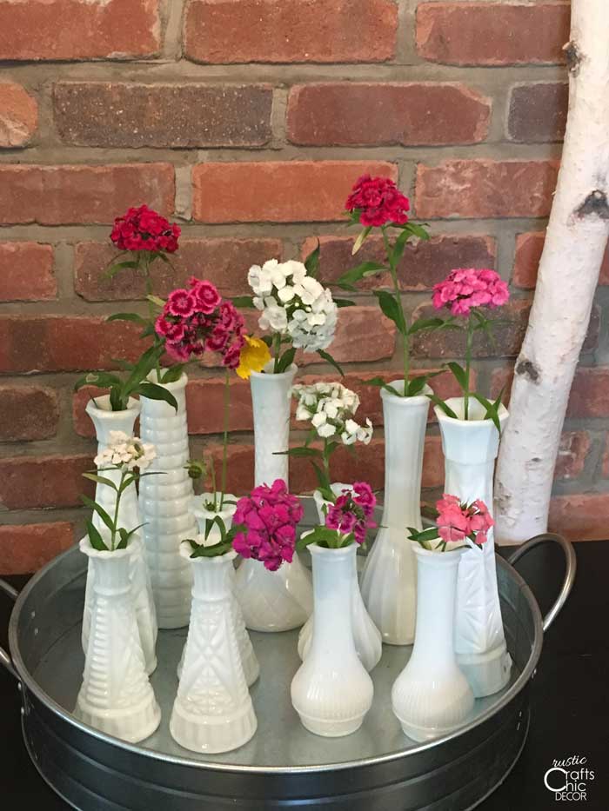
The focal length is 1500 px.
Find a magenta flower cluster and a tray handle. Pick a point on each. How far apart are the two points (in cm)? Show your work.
Magenta flower cluster: at (268, 524), depth ~ 102.3 cm
Tray handle: at (567, 570), depth ~ 121.4 cm
Difference across the image ~ 24.4 cm
Depth difference = 121.4 - 102.3 = 19.1 cm
Distance = sqrt(difference across the image**2 + depth difference**2) = sqrt(24.4**2 + 19.1**2) = 31.0 cm
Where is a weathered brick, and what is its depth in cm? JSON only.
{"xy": [163, 115], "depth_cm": 131.8}
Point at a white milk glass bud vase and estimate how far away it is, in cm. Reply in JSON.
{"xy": [477, 564], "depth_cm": 116.1}
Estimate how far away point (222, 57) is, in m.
1.310
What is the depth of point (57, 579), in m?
1.251
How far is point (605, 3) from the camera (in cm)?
127.6
